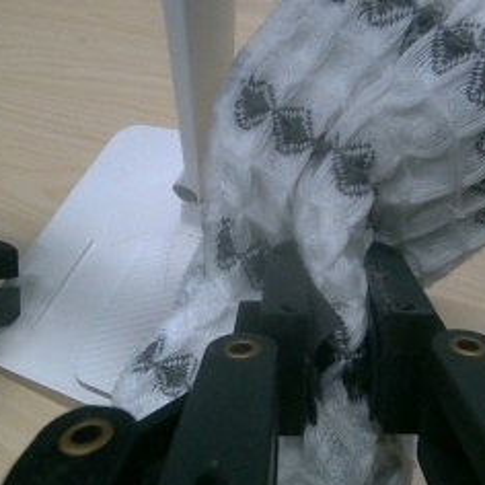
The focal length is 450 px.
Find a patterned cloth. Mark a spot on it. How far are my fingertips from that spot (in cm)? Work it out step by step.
Where the fingertips would meet: at (324, 272), depth ≈ 11.2 cm
Patterned cloth: at (403, 107), depth ≈ 7.7 cm
Ahead = object depth - fingertip depth = 7.7 - 11.2 = -3.5 cm
Right of the fingertips ≈ 1.1 cm
Down from the fingertips ≈ -3.0 cm
Total distance = √(ahead² + right² + down²) = √((-3.5)² + 1.1² + (-3.0)²) = 4.7 cm
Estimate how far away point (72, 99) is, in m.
0.355
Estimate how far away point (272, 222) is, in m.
0.089
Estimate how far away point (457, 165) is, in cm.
8.2
